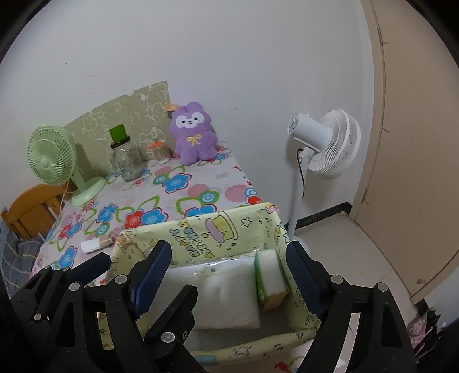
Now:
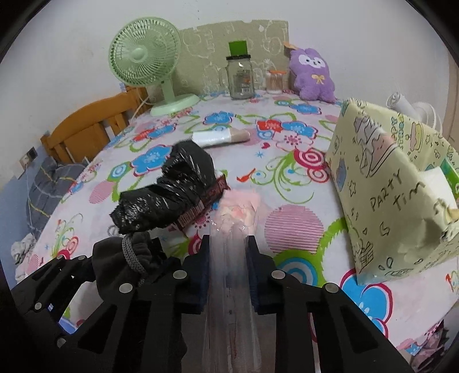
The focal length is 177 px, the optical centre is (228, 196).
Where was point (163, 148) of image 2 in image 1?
[72, 250]
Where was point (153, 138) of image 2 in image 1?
[69, 237]
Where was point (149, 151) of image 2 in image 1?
[65, 252]
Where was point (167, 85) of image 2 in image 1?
[77, 176]
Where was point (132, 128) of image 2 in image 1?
[60, 220]
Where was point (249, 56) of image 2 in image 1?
[128, 139]
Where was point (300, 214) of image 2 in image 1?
hidden
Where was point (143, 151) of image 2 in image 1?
[63, 251]
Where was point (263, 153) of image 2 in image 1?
hidden
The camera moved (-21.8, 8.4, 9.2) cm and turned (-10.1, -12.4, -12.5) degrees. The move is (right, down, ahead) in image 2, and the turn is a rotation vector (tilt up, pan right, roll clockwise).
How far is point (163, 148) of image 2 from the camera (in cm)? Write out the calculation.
Same point in image 1: (72, 250)
Lens distortion: too large to triangulate
Depth by eye ≈ 30.8 cm
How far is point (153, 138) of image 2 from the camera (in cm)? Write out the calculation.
Same point in image 1: (69, 237)
Lens distortion: too large to triangulate
Depth by eye ≈ 35.5 cm
